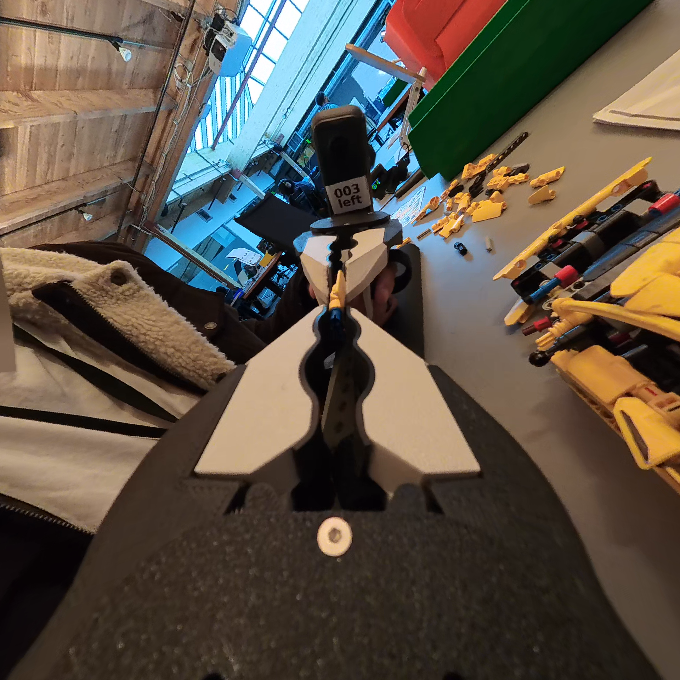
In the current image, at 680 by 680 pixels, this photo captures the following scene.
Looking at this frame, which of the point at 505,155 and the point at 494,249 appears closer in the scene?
the point at 494,249

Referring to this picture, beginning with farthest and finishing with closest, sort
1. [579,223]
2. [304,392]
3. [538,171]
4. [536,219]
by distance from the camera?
[538,171]
[536,219]
[579,223]
[304,392]

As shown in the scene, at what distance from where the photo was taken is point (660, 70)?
238mm

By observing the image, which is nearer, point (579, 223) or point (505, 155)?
point (579, 223)

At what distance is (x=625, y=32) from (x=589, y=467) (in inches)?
19.83

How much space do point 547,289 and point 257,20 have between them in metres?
6.823

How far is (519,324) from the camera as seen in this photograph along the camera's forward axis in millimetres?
203

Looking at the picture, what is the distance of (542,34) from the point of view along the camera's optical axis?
34.5 centimetres

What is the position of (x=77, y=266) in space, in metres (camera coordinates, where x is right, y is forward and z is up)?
(-0.260, 0.282, 0.073)

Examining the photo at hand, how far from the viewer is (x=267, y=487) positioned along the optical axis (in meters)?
0.060

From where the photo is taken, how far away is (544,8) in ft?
1.080

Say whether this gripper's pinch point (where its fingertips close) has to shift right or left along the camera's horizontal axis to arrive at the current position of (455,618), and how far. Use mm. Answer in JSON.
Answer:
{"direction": "right", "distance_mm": 17}

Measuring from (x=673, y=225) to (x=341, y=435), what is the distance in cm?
22.5

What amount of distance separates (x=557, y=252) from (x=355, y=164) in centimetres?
17.2

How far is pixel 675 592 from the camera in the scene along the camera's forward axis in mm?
94

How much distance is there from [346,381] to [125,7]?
16.751 ft

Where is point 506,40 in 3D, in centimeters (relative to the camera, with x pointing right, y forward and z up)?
(20.4, 35.0, 36.8)

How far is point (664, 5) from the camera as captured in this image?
29.8 centimetres

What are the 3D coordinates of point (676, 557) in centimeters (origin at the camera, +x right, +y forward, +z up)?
(11.5, 9.7, -7.4)

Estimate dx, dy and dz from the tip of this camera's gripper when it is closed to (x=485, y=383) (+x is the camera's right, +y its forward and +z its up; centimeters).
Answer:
(10.1, 4.3, -4.5)

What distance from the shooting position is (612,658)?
0.040 m

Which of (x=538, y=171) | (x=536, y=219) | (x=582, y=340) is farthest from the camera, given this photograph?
(x=538, y=171)

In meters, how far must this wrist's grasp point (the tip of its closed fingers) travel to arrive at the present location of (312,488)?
0.151

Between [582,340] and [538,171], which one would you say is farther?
[538,171]

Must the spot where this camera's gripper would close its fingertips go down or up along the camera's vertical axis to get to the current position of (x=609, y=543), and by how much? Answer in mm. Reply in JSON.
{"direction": "down", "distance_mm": 94}

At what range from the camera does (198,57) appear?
383.6 centimetres

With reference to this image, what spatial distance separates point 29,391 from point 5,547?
0.113 metres
